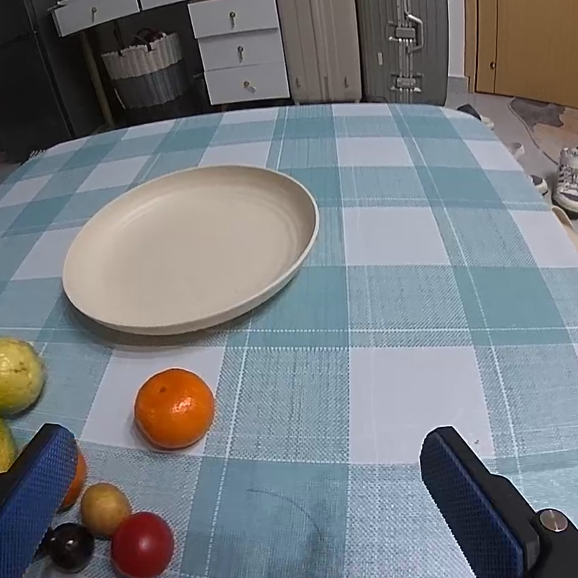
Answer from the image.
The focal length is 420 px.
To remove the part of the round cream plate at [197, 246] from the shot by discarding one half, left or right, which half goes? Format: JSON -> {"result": "left"}
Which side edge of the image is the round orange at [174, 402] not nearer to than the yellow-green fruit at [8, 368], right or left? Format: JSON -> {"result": "left"}
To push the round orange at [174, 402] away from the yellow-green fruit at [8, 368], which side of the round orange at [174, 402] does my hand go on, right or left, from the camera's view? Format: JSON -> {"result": "left"}
